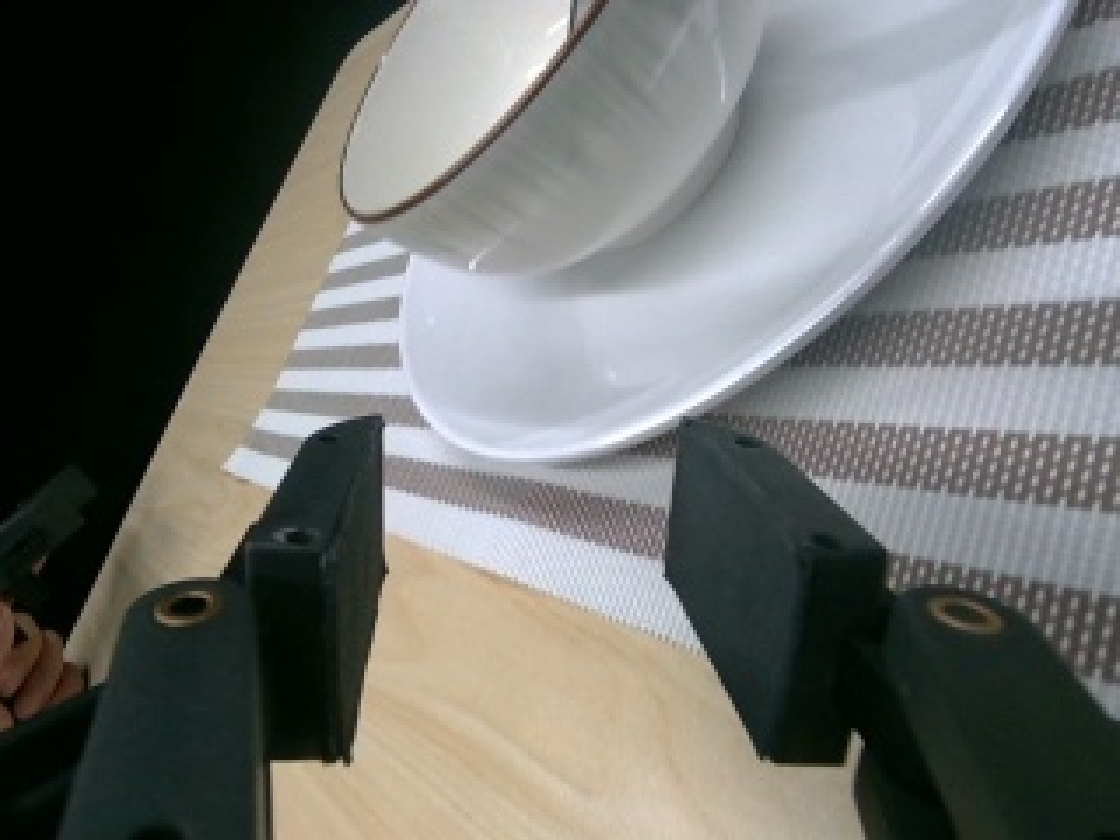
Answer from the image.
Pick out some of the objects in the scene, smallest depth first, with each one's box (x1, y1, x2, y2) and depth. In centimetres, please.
1. white plate: [399, 0, 1071, 462], 16.1 cm
2. white bowl: [340, 0, 766, 273], 22.2 cm

